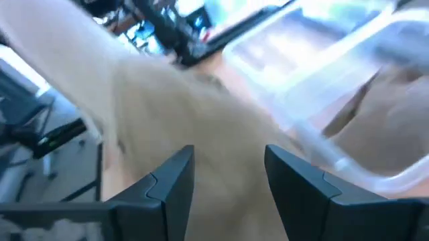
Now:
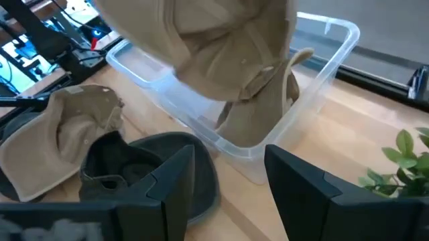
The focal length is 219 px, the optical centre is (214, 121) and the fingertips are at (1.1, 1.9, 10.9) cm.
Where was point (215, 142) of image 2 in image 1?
[336, 162]
